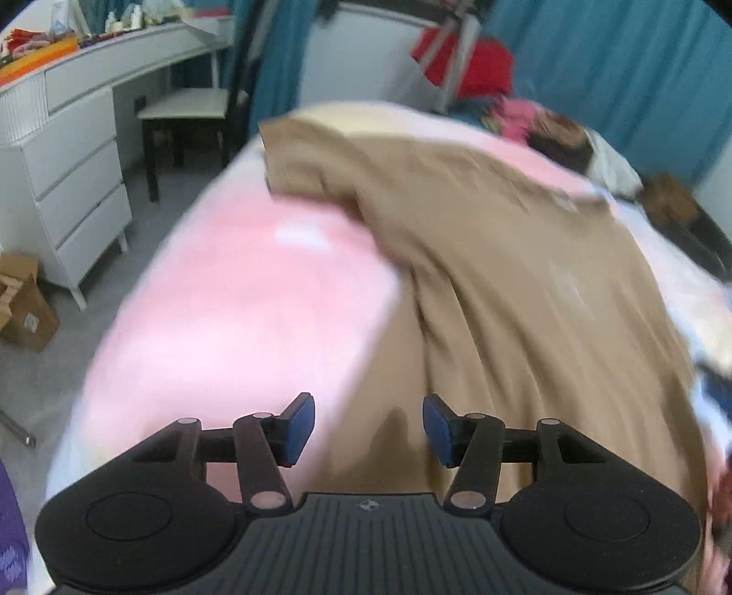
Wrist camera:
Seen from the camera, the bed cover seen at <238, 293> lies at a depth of 9.4in.
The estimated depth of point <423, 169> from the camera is 15.0in.
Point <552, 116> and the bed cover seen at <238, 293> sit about 60.7in from each other.
